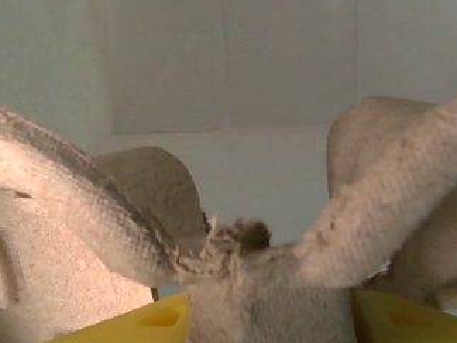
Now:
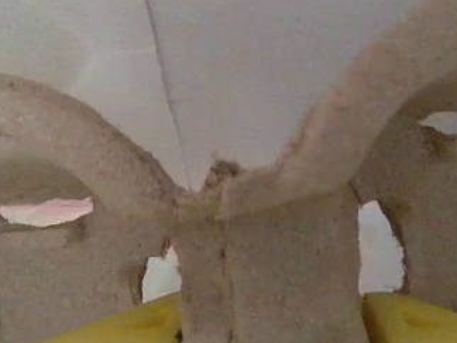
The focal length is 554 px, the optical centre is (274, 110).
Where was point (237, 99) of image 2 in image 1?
[267, 160]
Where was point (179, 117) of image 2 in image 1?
[237, 173]
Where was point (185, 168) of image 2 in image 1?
[238, 205]
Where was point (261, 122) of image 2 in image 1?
[279, 173]
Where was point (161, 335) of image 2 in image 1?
on the gripper
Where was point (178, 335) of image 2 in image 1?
on the gripper
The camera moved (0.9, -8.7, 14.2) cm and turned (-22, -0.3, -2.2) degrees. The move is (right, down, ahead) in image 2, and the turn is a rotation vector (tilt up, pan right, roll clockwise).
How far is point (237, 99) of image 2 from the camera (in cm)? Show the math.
Match in image 1: (267, 160)
Lens distortion: small
With the camera's turn undone = (267, 160) rotated by (22, 0.3, 2.2) degrees = (272, -58)
Shift in y = -58 - 99 = -157 px
Pixels from centre = -58 - 110 = -168 px
Depth = (focal length * move down - pixels from centre * move ahead) / shift = (554 * (-8.7) - (-168) * 14.2) / (-157) = (-4819.8 - (-2385.6)) / (-157) = -2434.2 / (-157) = 15.5 cm
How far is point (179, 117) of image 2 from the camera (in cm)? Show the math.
Match in image 1: (237, 173)
Lens distortion: small
With the camera's turn undone = (237, 173) rotated by (22, 0.3, 2.2) degrees = (241, -45)
Shift in y = -45 - 117 = -162 px
Pixels from centre = -45 - 110 = -155 px
Depth = (focal length * move down - pixels from centre * move ahead) / shift = (554 * (-8.7) - (-155) * 14.2) / (-162) = (-4819.8 - (-2201)) / (-162) = -2618.8 / (-162) = 16.2 cm
